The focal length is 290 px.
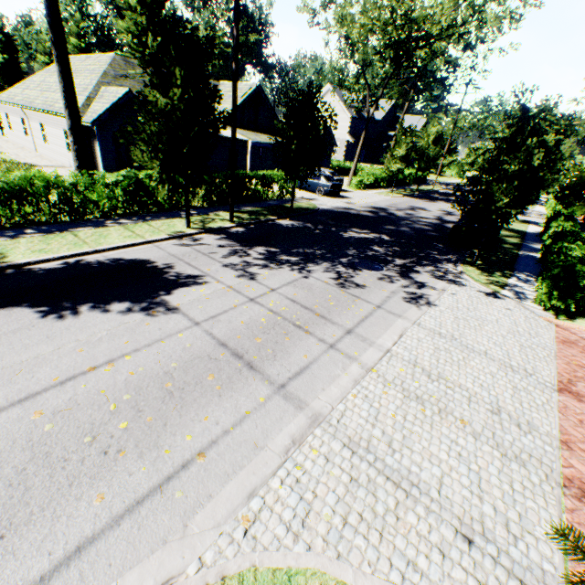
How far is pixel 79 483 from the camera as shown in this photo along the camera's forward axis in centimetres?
371

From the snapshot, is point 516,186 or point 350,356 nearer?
point 350,356

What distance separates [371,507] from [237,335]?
4.11m

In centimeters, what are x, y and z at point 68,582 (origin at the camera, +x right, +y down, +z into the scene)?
(-225, 291, 293)

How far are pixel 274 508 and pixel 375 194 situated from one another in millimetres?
28835

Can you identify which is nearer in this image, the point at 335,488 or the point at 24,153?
the point at 335,488

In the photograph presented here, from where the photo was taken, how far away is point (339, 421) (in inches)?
196

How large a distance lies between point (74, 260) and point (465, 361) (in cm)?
1131

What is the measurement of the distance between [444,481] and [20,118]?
125 feet

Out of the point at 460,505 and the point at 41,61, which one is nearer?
the point at 460,505

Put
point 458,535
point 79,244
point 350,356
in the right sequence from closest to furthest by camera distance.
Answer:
point 458,535
point 350,356
point 79,244

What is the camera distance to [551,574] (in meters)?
3.51

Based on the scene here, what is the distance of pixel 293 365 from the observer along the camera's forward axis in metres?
6.08

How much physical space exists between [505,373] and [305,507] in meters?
5.65

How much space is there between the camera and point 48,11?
36.0ft

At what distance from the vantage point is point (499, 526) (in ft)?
12.8

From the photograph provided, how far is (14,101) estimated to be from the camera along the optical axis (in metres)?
25.1

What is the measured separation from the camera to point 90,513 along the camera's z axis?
3453 mm

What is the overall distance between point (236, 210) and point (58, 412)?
43.8ft

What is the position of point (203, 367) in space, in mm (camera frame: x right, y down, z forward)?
(-1741, 1473, 5715)

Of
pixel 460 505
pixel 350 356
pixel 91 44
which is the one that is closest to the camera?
pixel 460 505

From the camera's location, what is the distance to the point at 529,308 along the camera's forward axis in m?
9.93

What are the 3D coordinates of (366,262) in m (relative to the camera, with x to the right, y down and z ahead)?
(2.99, -1.21, 11.89)
